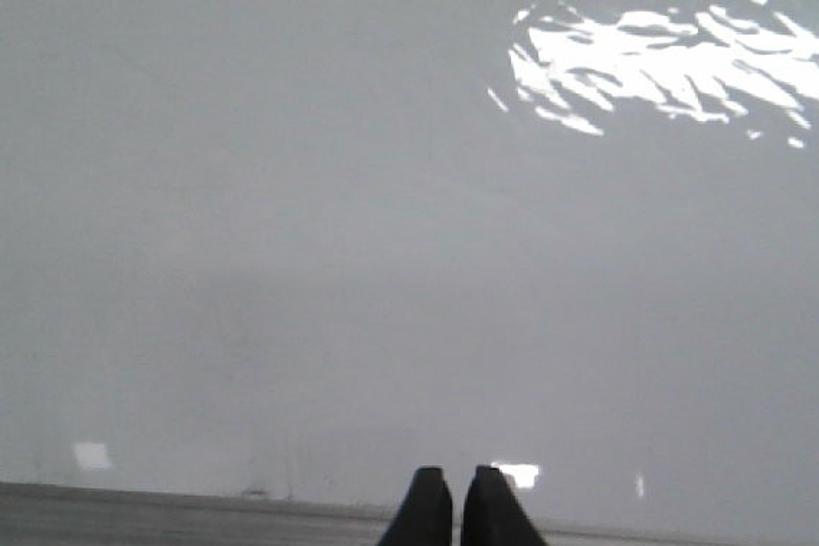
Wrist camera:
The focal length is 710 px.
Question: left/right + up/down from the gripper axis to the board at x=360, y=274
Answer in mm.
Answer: Move the gripper 23 millimeters left and 21 millimeters up.

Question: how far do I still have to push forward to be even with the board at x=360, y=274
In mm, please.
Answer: About 69 millimeters along the axis.

